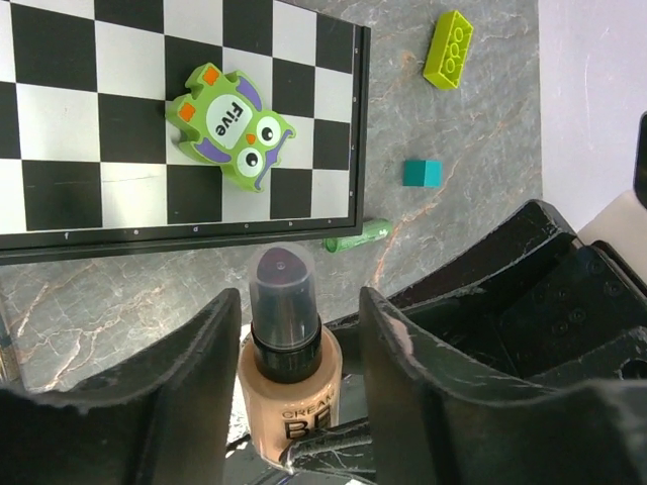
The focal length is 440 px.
Prompt: Roughly how far is the spot at pixel (15, 124) from the spot at pixel (181, 376) in the actual scene?
A. 0.389 metres B. 0.189 metres C. 0.271 metres
Response: B.

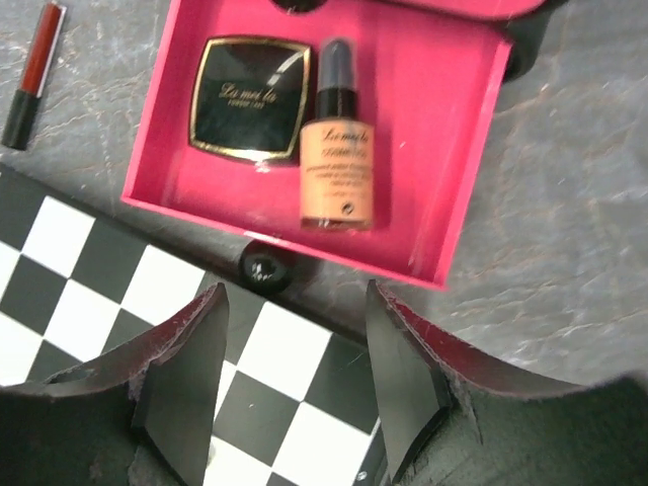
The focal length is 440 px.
Prompt: Roughly how far is the spot at pixel (265, 436) from the spot at pixel (3, 147) in the actual scene?
A. 0.056 metres B. 0.264 metres C. 0.121 metres
Response: B.

